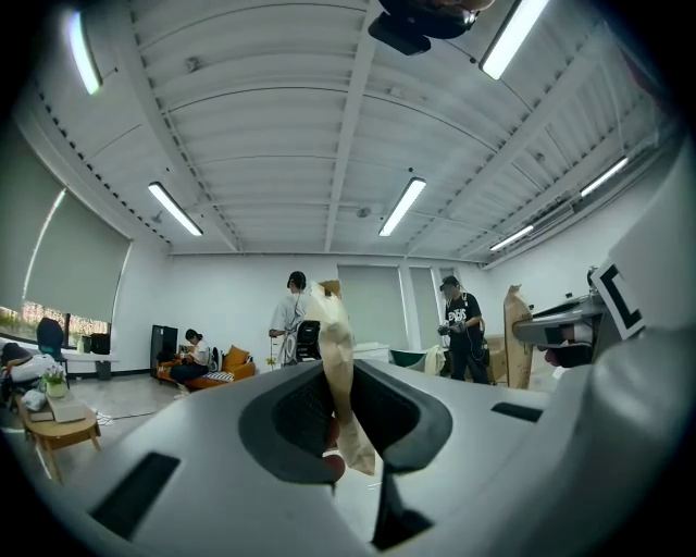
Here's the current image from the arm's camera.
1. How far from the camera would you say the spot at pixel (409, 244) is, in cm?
Approximately 346.1 centimeters.
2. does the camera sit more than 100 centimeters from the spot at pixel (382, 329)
yes
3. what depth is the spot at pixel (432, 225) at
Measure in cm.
268.3 centimeters, roughly.
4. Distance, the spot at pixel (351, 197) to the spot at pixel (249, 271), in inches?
93.3 inches
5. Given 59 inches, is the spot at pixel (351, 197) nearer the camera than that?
no
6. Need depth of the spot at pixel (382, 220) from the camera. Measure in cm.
264.5 centimeters or so.
